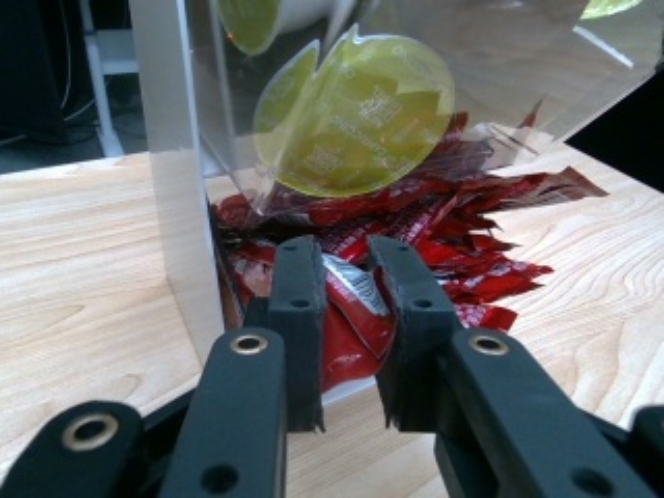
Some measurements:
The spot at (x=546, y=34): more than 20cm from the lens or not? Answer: no
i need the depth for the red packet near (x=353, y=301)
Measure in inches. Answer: 3.7in
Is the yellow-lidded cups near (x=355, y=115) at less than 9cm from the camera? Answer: no
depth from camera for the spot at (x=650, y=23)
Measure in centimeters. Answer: 11.7cm
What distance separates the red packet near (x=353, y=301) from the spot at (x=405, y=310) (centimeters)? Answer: 1.7cm
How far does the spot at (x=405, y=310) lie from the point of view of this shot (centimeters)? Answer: 8.0cm
